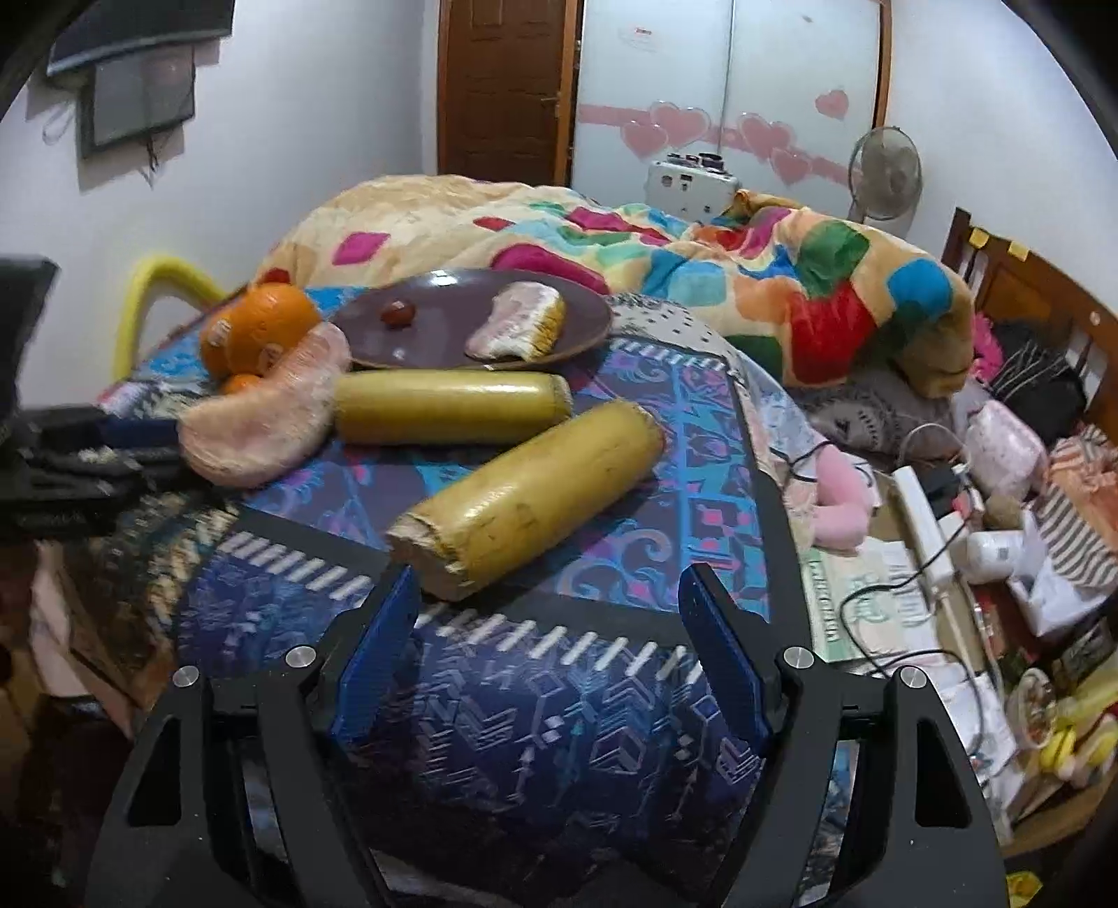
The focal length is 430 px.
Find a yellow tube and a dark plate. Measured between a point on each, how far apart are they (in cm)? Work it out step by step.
Yellow tube: at (487, 524), depth ≈ 12.9 cm
Dark plate: at (452, 304), depth ≈ 31.9 cm
Difference across the image ≈ 15.4 cm
Depth difference = 31.9 - 12.9 = 19.0 cm
Straight-line distance = sqrt(difference across the image^2 + depth difference^2) = sqrt(15.4^2 + 19.0^2) = 24.5 cm
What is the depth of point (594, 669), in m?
0.12
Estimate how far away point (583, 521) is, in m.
0.15
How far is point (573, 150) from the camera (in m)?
1.65
